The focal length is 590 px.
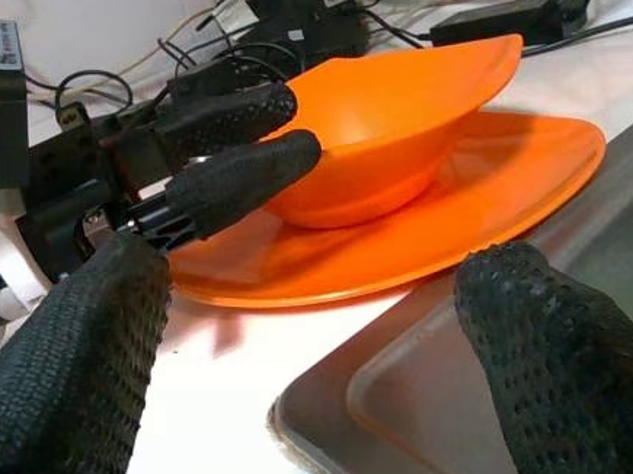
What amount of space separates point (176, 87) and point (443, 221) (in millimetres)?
385

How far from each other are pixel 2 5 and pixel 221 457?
70.7cm

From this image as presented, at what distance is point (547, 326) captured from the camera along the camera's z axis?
7.7cm

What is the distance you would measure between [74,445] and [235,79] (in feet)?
1.874

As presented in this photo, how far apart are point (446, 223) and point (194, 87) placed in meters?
0.379

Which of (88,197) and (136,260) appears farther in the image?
(88,197)

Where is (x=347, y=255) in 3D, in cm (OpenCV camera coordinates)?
(1.5, 0.9, 28.6)

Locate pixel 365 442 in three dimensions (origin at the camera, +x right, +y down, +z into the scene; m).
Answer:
(0.015, 0.064, 0.183)

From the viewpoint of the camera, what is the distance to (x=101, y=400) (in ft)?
0.222

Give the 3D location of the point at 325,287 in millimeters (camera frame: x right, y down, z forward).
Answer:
(4, 22, 257)

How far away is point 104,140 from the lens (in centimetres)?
23.0

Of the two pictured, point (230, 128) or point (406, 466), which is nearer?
point (406, 466)

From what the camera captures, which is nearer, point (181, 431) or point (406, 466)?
point (406, 466)

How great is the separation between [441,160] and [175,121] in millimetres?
130

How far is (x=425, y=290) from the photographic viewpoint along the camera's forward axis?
0.249 metres

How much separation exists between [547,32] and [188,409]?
0.458 m

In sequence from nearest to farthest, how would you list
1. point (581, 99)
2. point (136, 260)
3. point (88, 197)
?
1. point (136, 260)
2. point (88, 197)
3. point (581, 99)

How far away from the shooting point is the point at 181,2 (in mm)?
823

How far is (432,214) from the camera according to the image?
296 millimetres

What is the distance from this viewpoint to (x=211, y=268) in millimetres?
308

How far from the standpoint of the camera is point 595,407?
6.8 cm

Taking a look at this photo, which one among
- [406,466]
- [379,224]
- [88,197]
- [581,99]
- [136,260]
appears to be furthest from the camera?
[581,99]

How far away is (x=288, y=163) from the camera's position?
214 mm
